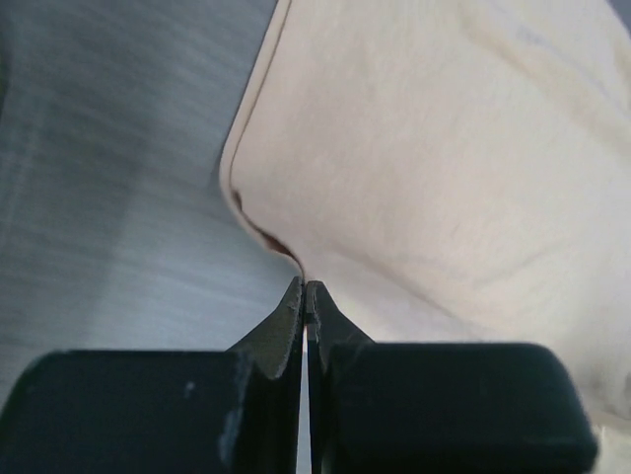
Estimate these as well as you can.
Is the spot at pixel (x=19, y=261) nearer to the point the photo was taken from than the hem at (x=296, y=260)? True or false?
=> true
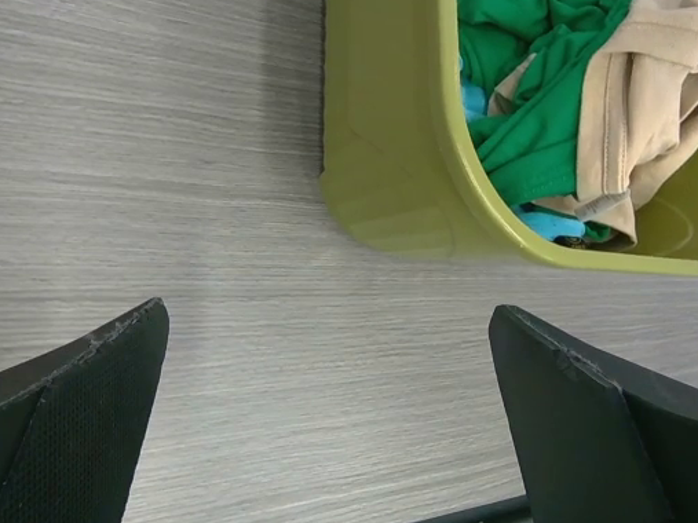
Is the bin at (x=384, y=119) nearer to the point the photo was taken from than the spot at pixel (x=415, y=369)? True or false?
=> true
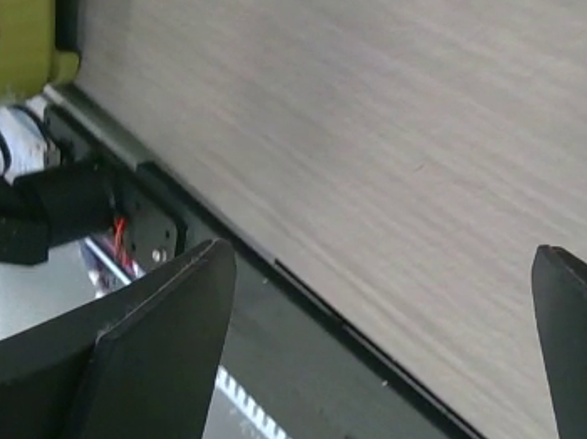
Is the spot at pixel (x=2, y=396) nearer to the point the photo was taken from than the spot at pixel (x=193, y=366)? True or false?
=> true
